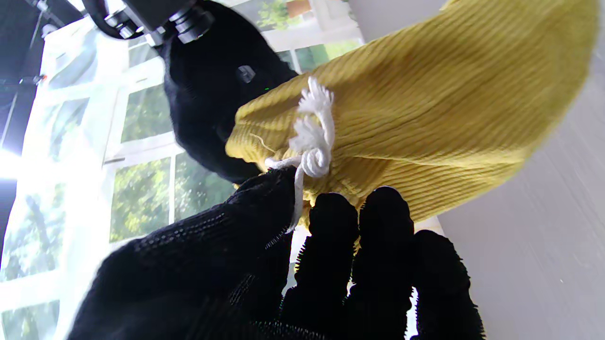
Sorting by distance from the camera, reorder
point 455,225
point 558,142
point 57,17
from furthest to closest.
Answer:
point 57,17 > point 455,225 > point 558,142

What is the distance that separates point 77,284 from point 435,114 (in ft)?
2.468

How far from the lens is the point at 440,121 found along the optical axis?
12.3 centimetres

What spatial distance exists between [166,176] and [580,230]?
687 millimetres

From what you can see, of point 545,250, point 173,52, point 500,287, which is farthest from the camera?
point 500,287

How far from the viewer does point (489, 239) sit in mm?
352

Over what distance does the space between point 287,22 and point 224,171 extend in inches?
29.60

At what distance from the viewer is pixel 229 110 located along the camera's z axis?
189 millimetres

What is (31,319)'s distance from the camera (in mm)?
559

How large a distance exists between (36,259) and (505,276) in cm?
92.7

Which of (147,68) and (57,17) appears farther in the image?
(57,17)

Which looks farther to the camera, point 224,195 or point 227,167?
point 224,195

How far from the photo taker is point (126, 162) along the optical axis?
0.652m

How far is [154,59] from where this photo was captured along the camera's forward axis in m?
0.780

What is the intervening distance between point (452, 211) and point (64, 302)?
817 mm

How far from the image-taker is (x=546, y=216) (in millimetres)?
246

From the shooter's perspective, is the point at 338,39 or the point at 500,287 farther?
the point at 338,39

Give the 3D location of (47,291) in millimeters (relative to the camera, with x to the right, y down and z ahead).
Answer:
(-561, 250, 572)

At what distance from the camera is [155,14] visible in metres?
0.112

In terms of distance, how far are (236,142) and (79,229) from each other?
2.145ft

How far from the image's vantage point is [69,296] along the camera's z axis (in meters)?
0.560

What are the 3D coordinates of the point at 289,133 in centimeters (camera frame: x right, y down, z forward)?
(-0.4, -2.8, 15.5)

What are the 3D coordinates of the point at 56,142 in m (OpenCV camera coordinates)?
(-0.666, -0.107, 0.710)
